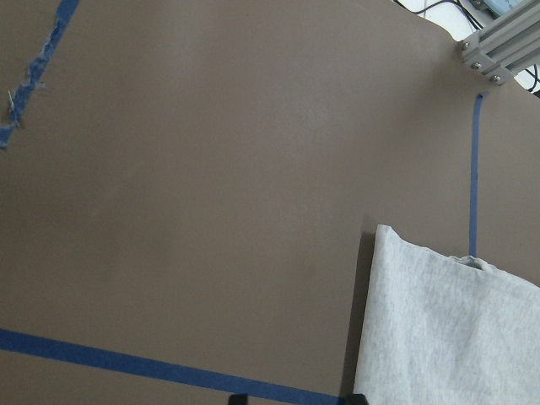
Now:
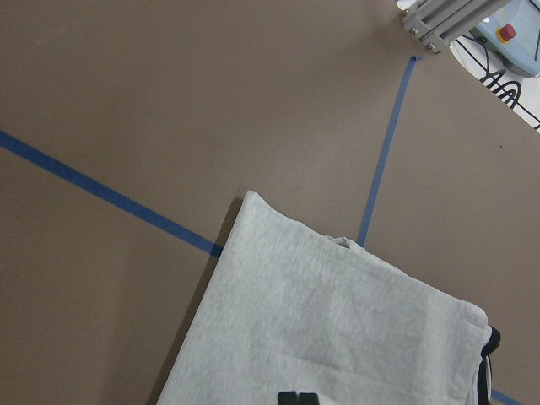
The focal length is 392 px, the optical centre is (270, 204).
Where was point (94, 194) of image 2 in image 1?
[199, 388]
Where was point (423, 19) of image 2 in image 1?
[487, 54]
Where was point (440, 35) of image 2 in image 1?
[507, 67]
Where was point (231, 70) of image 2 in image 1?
[307, 175]
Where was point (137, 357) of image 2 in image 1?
out of view
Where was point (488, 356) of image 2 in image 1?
out of view
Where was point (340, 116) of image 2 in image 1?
[425, 193]
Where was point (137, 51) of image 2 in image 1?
[205, 186]
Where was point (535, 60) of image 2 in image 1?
out of view
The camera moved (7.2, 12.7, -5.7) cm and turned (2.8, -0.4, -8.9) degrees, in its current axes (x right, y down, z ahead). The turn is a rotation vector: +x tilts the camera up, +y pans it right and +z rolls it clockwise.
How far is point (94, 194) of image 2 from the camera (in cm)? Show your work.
Match in image 1: (199, 388)
Lens distortion: small
With the camera's turn undone = (199, 388) rotated by (-2.8, 0.4, 8.9) degrees = (170, 398)
Parallax in y = 398 - 194 = 204 px
Pixels from centre = 398 - 204 = 194 px
Depth = (focal length * move down - pixels from centre * move ahead) / parallax = (392 * 12.7 - 194 * (-5.7)) / 204 = (4978.4 - (-1105.8)) / 204 = 6084.2 / 204 = 29.8 cm
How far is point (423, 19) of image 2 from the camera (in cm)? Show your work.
Match in image 1: (487, 54)
Lens distortion: small
With the camera's turn undone = (487, 54) rotated by (-2.8, 0.4, 8.9) degrees = (506, 110)
Parallax in y = 110 - 19 = 91 px
Pixels from centre = 110 - 204 = -94 px
Depth = (focal length * move down - pixels from centre * move ahead) / parallax = (392 * 12.7 - (-94) * (-5.7)) / 91 = (4978.4 - 535.8) / 91 = 4442.6 / 91 = 48.8 cm
